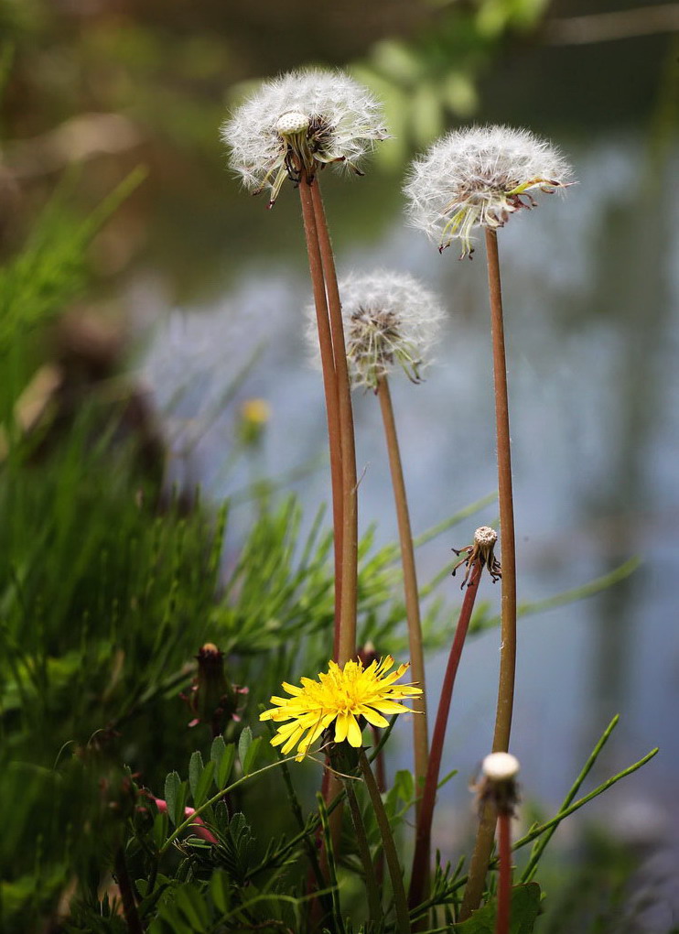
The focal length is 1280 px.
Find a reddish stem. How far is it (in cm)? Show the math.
Position in the image: (347, 440)
Endpoints: (317, 176), (354, 654)
Span in pixels = sqrt((354 - 317)^2 + (654 - 176)^2) = 479 px
Actual span ≈ 12.9 cm
Distance = focal length * actual span / span in pixels = 1280 * 12.9 / 479 = 34.5 cm
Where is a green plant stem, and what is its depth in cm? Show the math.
Position in the image: (506, 573)
Endpoints: (464, 919), (497, 237)
Span in pixels = sqrt((497 - 464)^2 + (919 - 237)^2) = 683 px
Actual span ≈ 17.6 cm
Distance = focal length * actual span / span in pixels = 1280 * 17.6 / 683 = 33.0 cm
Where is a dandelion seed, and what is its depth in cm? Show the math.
Position in the image: (480, 180)
Endpoints: (409, 211), (556, 150)
Span in pixels = sqrt((556 - 409)^2 + (211 - 150)^2) = 159 px
Actual span ≈ 4.3 cm
Distance = focal length * actual span / span in pixels = 1280 * 4.3 / 159 = 34.6 cm
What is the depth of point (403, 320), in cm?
39.2
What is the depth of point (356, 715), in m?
0.33
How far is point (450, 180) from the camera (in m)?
0.35
